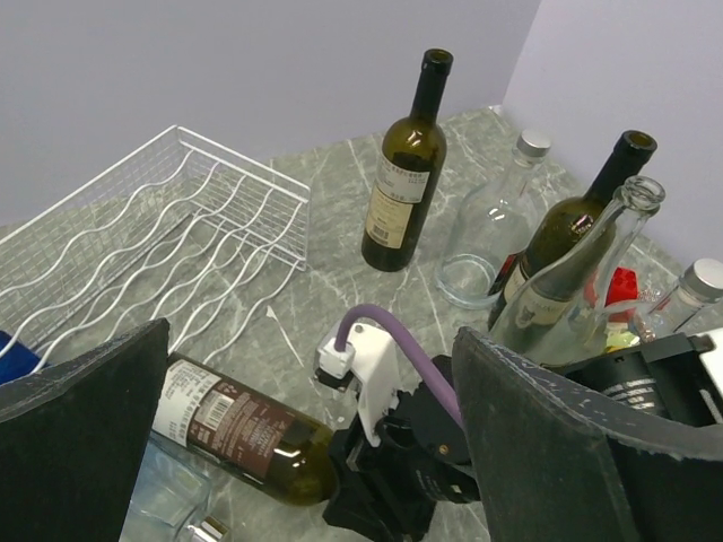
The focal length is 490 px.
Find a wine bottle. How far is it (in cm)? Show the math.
Location: (242, 429)
Opposite edges: (228, 471), (266, 396)
Apparent size = √((266 − 228)² + (471 − 396)²) = 84 px
Real size ≈ 7.0 cm
Depth = focal length × real size / apparent size = 490 × 7.0 / 84 = 40.8 cm
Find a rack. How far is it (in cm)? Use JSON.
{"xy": [173, 242], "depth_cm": 67.8}
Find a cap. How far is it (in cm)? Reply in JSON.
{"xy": [708, 279], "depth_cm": 38.7}
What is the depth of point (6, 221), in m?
0.673
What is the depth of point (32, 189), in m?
0.658
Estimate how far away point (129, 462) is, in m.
0.119
